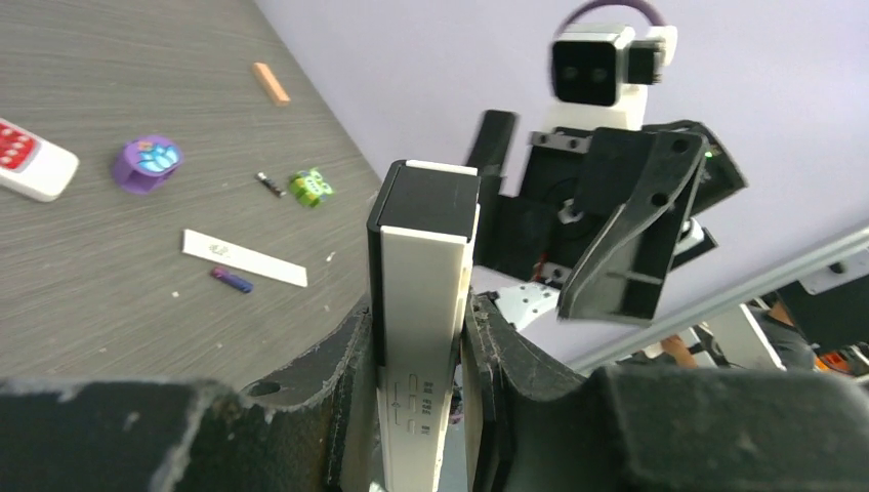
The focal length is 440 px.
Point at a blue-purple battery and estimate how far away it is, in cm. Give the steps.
Pixel: (234, 281)
Edge pixels: (212, 269), (251, 290)
Span in the image = √((251 − 212)² + (290 − 269)²) = 44 px
True span ≈ 4.4 cm
Distance from the camera = focal length × true span ÷ span in the image = 440 × 4.4 ÷ 44 = 44.0 cm
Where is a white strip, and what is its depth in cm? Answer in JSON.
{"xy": [203, 246], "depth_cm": 45.8}
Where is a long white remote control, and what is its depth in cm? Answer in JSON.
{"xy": [37, 164], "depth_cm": 35.8}
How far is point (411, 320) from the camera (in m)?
0.115
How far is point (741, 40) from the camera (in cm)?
67.8
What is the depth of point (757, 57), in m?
0.677
